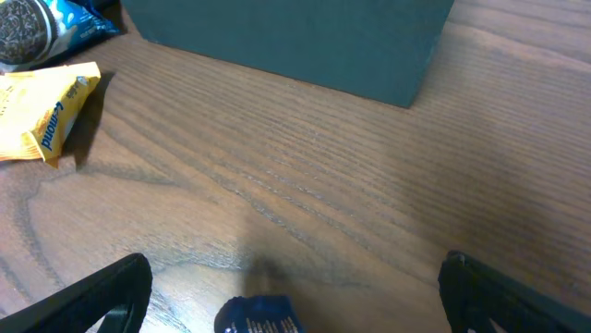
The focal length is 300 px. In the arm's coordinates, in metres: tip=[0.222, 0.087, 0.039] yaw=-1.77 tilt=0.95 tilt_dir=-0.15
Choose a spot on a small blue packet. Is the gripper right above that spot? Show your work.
Small blue packet: at (259, 314)
Spot straight below the gripper: (300, 294)
Offset right in the image ≈ -0.015 m
Offset up in the image ≈ -0.009 m
Image right, in the arm's axes = (cos(yaw), sin(yaw)) = (cos(-1.77), sin(-1.77)) = (-0.198, -0.980)
Image up, in the arm's axes = (-sin(yaw), cos(yaw)) = (0.980, -0.198)
Move = offset right × image right + offset up × image up = -0.015 × (-0.198, -0.980) + (-0.009) × (0.980, -0.198) = (-0.006, 0.016) m
Goal = tip + move = (0.222, 0.087) + (-0.006, 0.016) = (0.216, 0.103) m
Length of the move = √((-0.006)² + 0.016²) = 0.017 m
Lined up (within 0.02 m)? 0.017 < 0.02, so yes
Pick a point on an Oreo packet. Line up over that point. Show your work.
Oreo packet: at (48, 27)
Spot straight below the gripper: (300, 294)
Offset right in the image ≈ -0.168 m
Offset up in the image ≈ 0.164 m
Image right, in the arm's axes = (cos(yaw), sin(yaw)) = (cos(-1.77), sin(-1.77)) = (-0.198, -0.980)
Image up, in the arm's axes = (-sin(yaw), cos(yaw)) = (0.980, -0.198)
Move = offset right × image right + offset up × image up = -0.168 × (-0.198, -0.980) + 0.164 × (0.980, -0.198) = (0.194, 0.132) m
Goal = tip + move = (0.222, 0.087) + (0.194, 0.132) = (0.416, 0.219) m
Length of the move = √(0.194² + 0.132²) = 0.235 m
Lined up before moving (within 0.02 m)? 0.235 ≥ 0.02, so no
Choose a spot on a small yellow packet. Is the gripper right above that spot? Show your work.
Small yellow packet: at (43, 93)
Spot straight below the gripper: (300, 294)
Offset right in the image ≈ -0.150 m
Offset up in the image ≈ 0.106 m
Image right, in the arm's axes = (cos(yaw), sin(yaw)) = (cos(-1.77), sin(-1.77)) = (-0.198, -0.980)
Image up, in the arm's axes = (-sin(yaw), cos(yaw)) = (0.980, -0.198)
Move = offset right × image right + offset up × image up = -0.150 × (-0.198, -0.980) + 0.106 × (0.980, -0.198) = (0.134, 0.126) m
Goal = tip + move = (0.222, 0.087) + (0.134, 0.126) = (0.356, 0.213) m
Length of the move = √(0.134² + 0.126²) = 0.184 m
Lined up (within 0.02 m)? 0.184 ≥ 0.02, so no
